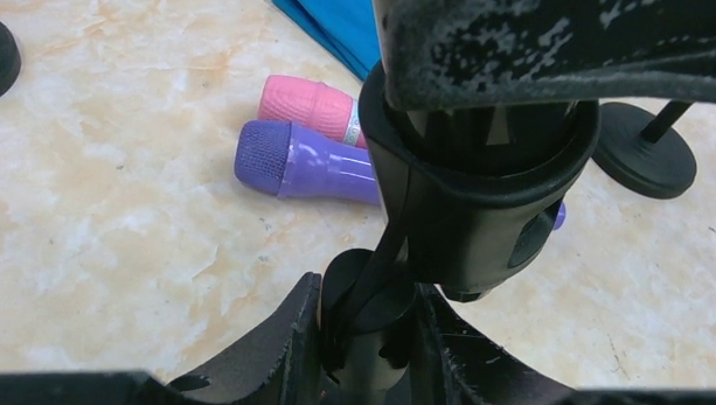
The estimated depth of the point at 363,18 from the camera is 18.2 inches.
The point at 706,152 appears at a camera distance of 20.2 inches.
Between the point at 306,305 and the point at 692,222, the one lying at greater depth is the point at 692,222.
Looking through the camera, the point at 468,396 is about 2.6 inches away.
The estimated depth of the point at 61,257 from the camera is 10.8 inches.
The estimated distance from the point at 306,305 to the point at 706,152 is 21.6 inches.
